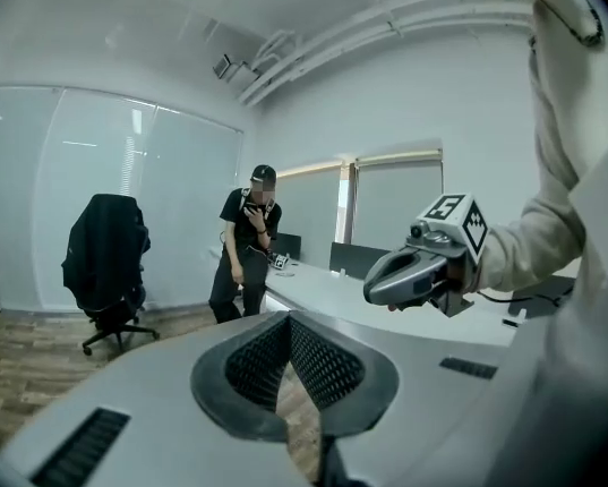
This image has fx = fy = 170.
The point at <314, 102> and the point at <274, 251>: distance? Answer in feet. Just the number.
5.7
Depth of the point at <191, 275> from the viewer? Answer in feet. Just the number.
6.0
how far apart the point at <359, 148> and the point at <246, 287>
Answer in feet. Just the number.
4.4
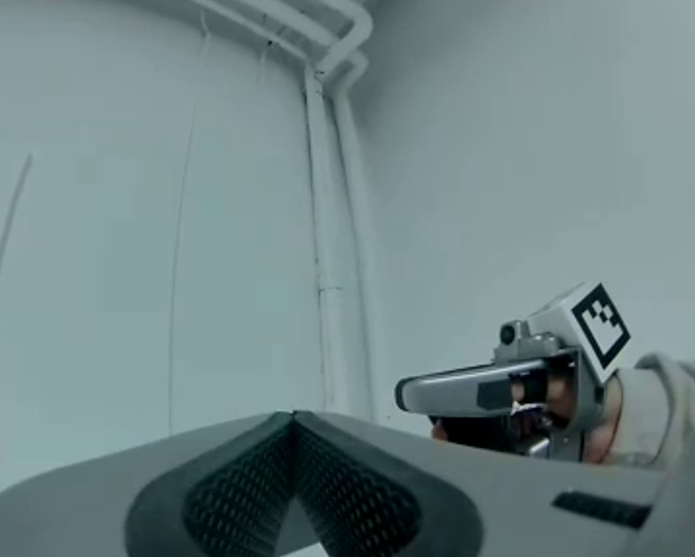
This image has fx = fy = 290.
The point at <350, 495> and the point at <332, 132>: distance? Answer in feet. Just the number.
5.2
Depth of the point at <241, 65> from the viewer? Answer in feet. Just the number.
3.8
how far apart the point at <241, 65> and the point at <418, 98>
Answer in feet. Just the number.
2.8
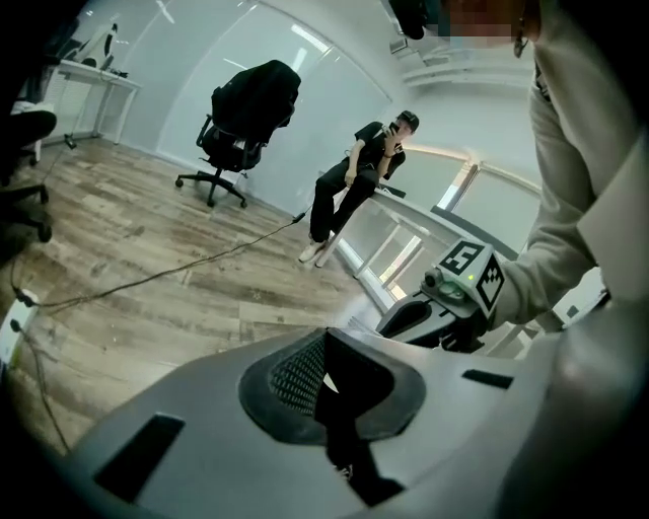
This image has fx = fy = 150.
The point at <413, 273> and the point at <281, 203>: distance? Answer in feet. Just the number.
6.0
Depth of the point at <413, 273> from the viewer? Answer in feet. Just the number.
4.5
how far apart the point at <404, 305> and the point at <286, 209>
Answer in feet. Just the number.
7.0
